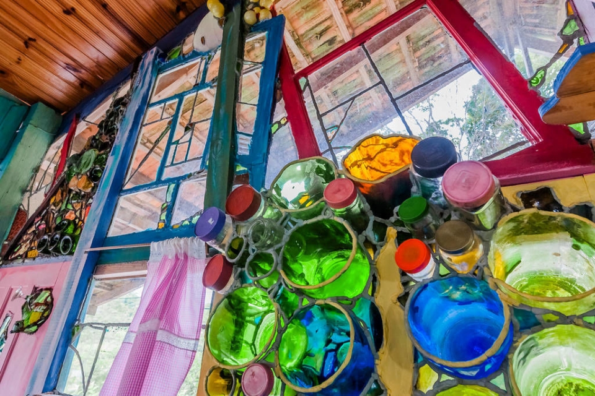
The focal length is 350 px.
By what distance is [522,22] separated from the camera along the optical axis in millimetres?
1406

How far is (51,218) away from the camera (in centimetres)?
224

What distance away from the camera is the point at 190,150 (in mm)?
1903

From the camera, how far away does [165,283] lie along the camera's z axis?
131 cm

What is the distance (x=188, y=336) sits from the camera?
121cm

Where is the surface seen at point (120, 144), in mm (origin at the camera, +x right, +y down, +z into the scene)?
(-1070, -324, 2146)

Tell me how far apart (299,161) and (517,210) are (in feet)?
1.80

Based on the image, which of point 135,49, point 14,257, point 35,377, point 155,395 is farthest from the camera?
point 135,49

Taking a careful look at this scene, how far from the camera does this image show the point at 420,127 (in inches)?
50.4

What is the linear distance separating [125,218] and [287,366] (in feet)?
5.07

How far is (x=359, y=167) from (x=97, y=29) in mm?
2390

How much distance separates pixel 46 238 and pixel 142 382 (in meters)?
1.42

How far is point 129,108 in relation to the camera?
2295 mm

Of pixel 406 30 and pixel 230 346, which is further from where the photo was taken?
pixel 406 30

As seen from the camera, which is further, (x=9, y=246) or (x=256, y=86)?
(x=9, y=246)

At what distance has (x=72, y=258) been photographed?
71.7 inches

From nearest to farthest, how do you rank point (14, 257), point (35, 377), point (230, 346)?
point (230, 346) → point (35, 377) → point (14, 257)

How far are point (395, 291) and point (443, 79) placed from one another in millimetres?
907

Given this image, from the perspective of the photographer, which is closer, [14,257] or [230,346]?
[230,346]

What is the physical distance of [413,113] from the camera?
1326mm

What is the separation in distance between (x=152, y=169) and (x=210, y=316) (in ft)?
4.63

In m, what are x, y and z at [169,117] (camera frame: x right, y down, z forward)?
(-0.78, -0.49, 2.17)

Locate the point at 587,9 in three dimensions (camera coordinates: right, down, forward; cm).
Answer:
(81, -53, 99)
